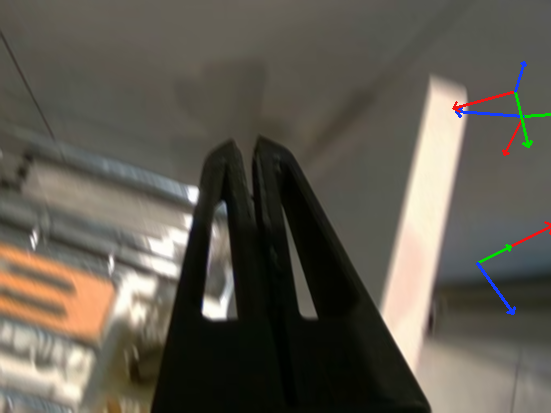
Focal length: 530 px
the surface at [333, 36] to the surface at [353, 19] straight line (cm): 2
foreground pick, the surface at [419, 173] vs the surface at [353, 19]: surface at [419, 173]
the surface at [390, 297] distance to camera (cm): 18
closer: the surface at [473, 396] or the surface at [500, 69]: surface at [500, 69]
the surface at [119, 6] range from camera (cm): 34
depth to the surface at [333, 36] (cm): 33
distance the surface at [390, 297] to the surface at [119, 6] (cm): 27
